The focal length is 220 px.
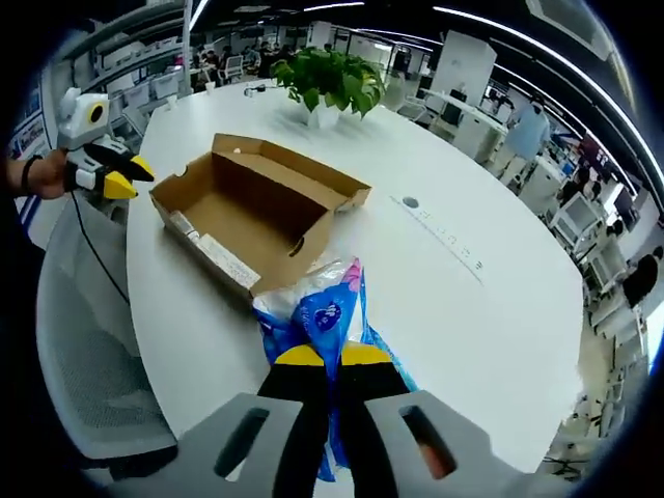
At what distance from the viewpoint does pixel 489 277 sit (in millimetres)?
370

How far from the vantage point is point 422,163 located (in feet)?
2.044

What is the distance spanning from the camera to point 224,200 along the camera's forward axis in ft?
1.300

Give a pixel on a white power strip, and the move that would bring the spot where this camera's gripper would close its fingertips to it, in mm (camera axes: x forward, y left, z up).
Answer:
[437,229], offset (304, -212, 89)

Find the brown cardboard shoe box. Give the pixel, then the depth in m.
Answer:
(250,209), 0.390 m

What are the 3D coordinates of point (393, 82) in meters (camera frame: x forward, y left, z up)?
(3.836, -1.388, 3.727)

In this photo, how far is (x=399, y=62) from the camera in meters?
3.838

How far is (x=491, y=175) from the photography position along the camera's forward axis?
71.1 cm

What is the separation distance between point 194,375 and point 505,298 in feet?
1.838

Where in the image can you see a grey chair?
[87, 341]

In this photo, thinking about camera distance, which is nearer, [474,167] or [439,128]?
[474,167]

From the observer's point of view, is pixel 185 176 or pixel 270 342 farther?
pixel 185 176

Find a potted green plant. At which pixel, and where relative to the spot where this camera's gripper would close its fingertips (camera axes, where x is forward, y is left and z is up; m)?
[326, 79], offset (0.373, 0.030, 0.537)

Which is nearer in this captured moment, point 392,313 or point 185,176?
point 392,313

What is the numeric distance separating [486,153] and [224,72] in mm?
5139

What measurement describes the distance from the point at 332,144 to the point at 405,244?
391 mm

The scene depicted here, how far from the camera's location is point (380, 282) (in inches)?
13.16

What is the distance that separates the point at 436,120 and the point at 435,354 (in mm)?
4224

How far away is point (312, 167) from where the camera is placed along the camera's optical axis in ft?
1.452

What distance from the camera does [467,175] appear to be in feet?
2.107

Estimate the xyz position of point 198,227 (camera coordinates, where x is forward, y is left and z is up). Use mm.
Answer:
(347, 246, 33)
